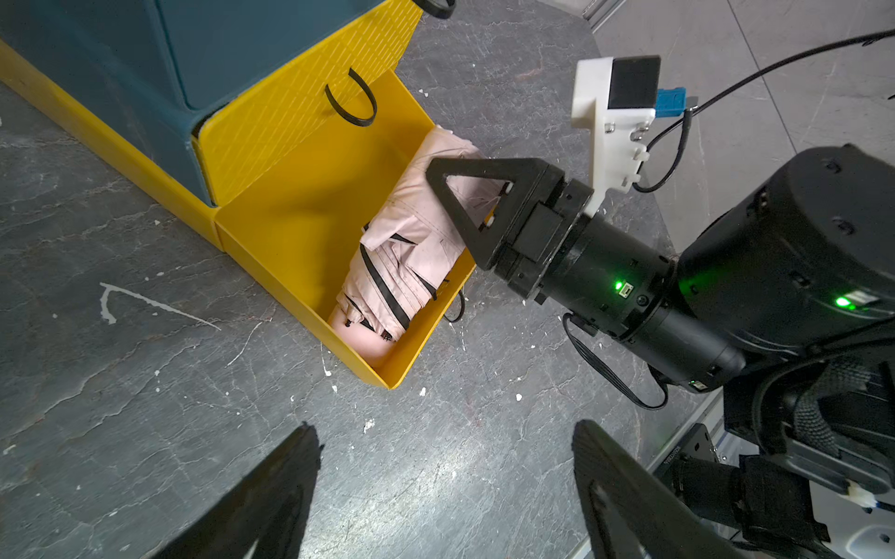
If the open yellow drawer located at [299, 227] were pushed sideways toward the image's nearest edge, would it go left or right?
Answer: left
Which way should the camera turn, right or left, for the open yellow drawer located at [299, 227] to leave the frame before whatever is at the centre of the current view does?
Answer: right
